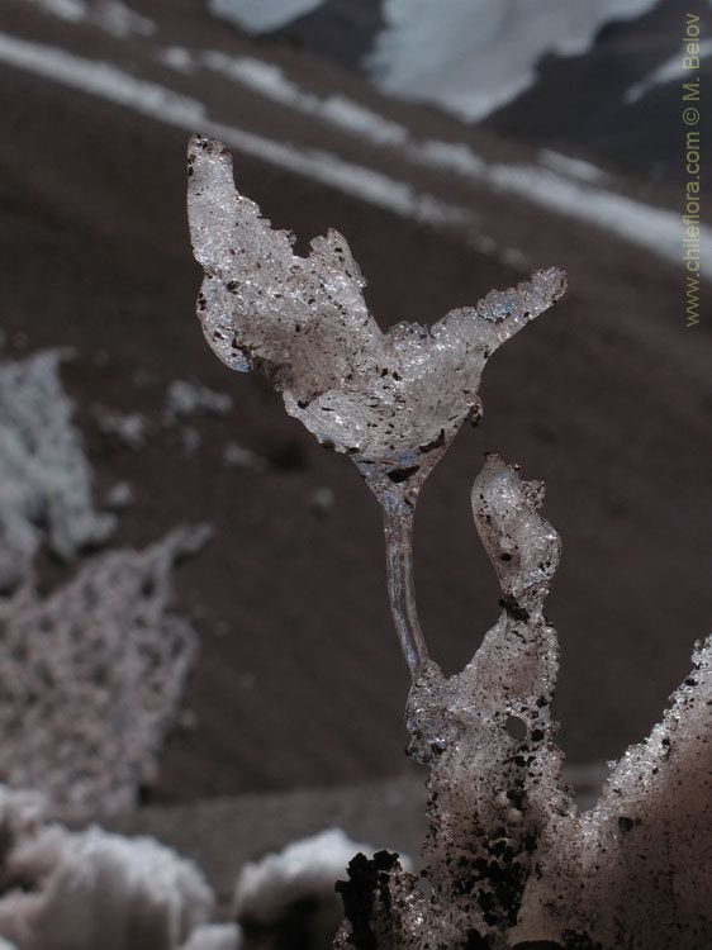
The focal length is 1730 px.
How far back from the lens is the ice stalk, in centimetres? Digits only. 50.3
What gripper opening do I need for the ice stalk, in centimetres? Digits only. 0.7
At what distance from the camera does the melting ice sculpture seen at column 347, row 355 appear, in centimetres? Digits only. 48.2
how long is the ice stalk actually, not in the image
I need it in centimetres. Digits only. 5.4
